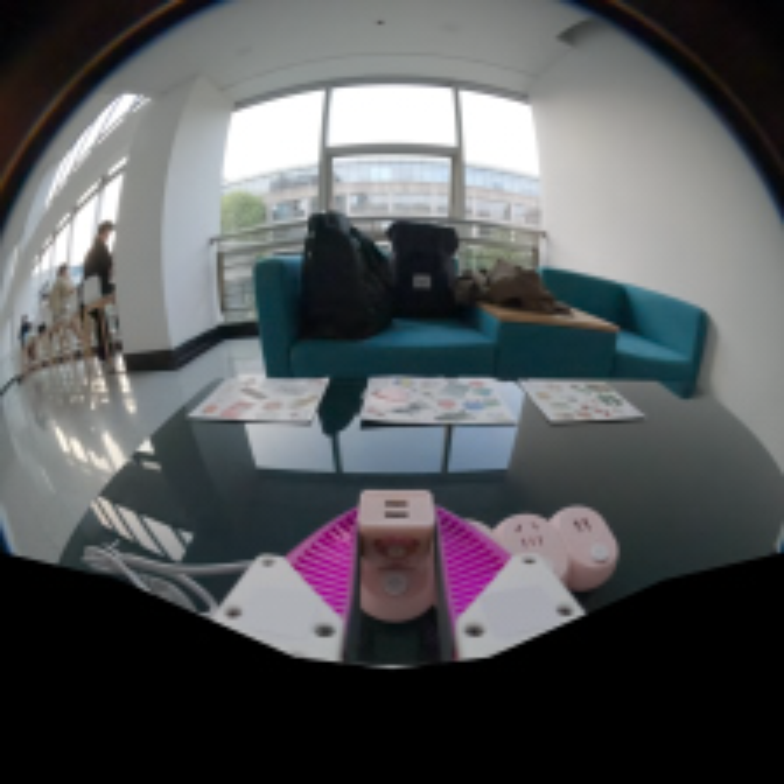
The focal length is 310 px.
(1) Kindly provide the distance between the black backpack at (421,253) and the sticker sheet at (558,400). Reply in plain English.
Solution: As the crow flies, the black backpack at (421,253) to the sticker sheet at (558,400) is 937 millimetres.
